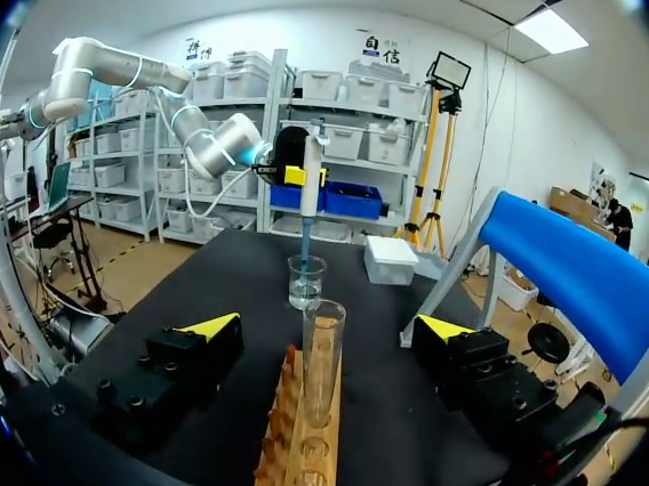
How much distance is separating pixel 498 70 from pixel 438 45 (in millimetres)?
781

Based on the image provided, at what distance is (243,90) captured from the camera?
153.6cm

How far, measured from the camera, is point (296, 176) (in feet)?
1.121

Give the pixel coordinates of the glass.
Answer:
(322, 361)

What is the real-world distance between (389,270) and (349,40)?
2351 millimetres

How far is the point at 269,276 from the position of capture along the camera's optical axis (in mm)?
509

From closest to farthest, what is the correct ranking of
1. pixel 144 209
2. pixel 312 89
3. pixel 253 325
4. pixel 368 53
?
pixel 253 325
pixel 312 89
pixel 368 53
pixel 144 209

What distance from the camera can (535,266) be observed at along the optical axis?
15.6 centimetres

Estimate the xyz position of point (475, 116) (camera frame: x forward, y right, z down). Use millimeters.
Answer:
(1863, 1552, -1283)

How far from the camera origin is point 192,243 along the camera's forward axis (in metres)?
2.207

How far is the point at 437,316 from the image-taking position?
0.425 m

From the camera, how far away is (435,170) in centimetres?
209.7

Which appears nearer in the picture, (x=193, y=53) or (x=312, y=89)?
(x=312, y=89)

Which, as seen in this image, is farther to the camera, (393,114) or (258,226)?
(258,226)

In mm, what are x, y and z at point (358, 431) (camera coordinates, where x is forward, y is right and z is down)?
(212, 37, 218)

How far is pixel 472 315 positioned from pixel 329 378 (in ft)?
1.451

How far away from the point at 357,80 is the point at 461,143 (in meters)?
1.270

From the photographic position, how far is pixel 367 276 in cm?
55.5
